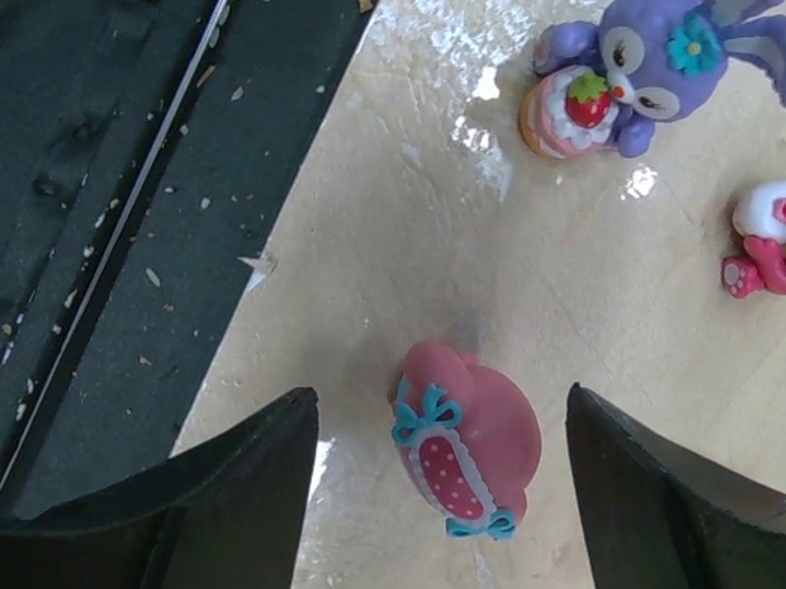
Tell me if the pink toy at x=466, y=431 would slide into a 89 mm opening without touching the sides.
Yes.
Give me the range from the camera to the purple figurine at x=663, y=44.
About 147 mm.
